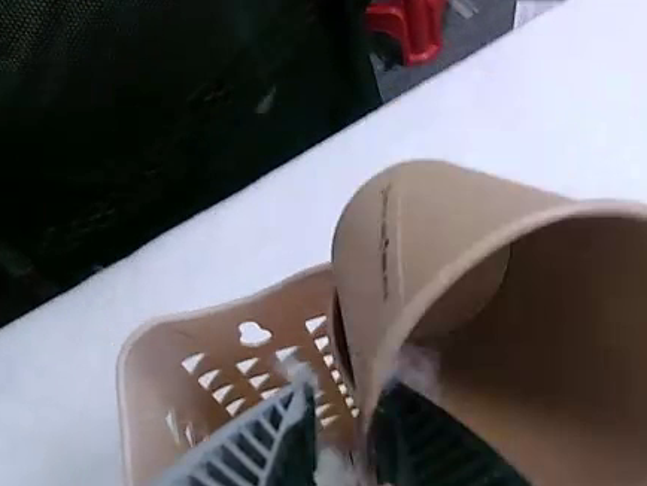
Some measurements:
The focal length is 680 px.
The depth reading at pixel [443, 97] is 397 millimetres.
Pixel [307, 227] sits 388 millimetres from the camera.
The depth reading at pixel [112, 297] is 393 millimetres.
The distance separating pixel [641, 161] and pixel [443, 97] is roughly 114 millimetres.
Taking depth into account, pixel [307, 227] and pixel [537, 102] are 147 millimetres apart.
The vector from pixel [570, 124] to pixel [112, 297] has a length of 275 millimetres.
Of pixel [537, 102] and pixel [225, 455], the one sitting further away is pixel [537, 102].
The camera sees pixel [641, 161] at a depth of 356 millimetres.
